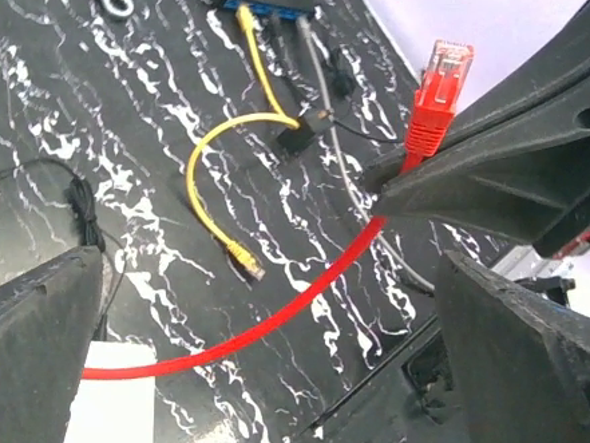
larger camera distance pixel (102,362) or the plug @ (248,261): The plug @ (248,261).
distance camera to pixel (114,74): 0.550m.
pixel (522,345) to the plug @ (248,261) straight line: 0.449m.
pixel (522,345) distance from viewpoint: 0.099m.
pixel (280,371) depth (from camera): 0.528m.
camera depth of pixel (130,67): 0.562m.
